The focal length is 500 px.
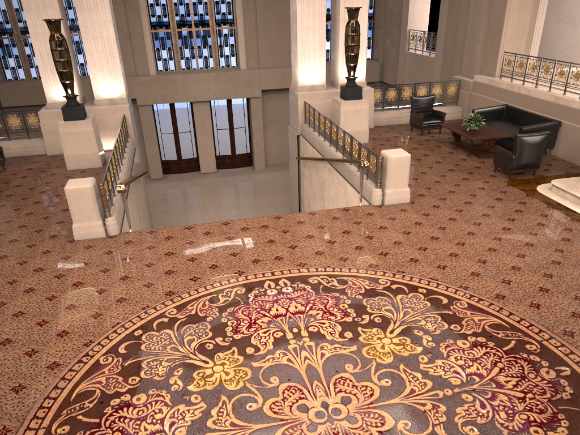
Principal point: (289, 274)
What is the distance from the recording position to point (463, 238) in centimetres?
707

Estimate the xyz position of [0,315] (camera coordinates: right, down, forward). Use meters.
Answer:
(-3.29, 0.47, 5.68)

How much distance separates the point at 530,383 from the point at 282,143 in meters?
16.9

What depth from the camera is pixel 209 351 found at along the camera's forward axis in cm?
502

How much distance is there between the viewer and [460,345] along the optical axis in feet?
16.4

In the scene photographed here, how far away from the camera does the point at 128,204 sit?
8932 millimetres

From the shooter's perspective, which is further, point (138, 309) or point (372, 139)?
point (372, 139)

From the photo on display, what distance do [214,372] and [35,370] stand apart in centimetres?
175

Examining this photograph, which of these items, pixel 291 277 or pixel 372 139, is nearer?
pixel 291 277

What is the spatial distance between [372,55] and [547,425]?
18219 mm

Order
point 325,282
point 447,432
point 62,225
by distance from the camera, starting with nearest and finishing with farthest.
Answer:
point 447,432, point 325,282, point 62,225

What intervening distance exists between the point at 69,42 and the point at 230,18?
829cm

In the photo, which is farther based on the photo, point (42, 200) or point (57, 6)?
point (57, 6)

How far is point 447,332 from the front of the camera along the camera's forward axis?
519 cm

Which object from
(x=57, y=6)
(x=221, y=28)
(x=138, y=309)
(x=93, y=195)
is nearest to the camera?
(x=138, y=309)

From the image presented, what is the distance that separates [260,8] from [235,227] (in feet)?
41.9

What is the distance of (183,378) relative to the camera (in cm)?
468

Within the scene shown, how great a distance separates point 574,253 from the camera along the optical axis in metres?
6.59

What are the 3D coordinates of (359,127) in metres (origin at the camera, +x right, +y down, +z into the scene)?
(1.58, -3.35, 11.37)

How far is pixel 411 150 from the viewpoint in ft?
36.0

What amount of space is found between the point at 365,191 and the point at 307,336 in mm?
4059

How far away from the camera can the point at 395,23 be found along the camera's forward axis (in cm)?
1748

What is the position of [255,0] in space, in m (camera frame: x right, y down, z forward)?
(-1.17, -9.38, 17.09)
